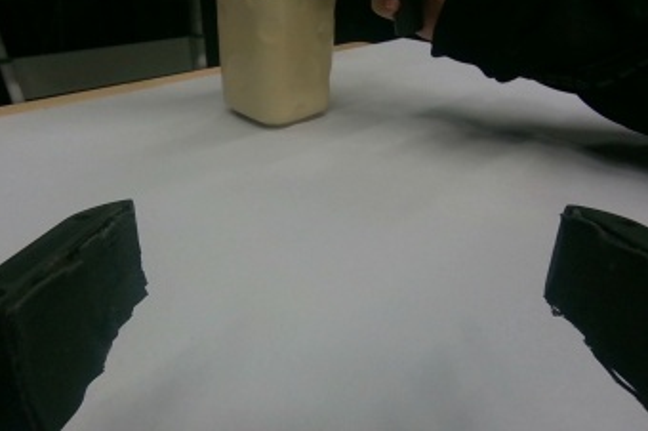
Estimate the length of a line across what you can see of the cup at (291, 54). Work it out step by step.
Actual span ≈ 10.0 cm
Endpoints: (220, 54), (332, 54)
Apparent span = 332 - 220 = 112 px
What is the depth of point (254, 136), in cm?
35.6
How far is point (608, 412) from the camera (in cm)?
15.2
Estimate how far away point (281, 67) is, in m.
0.341
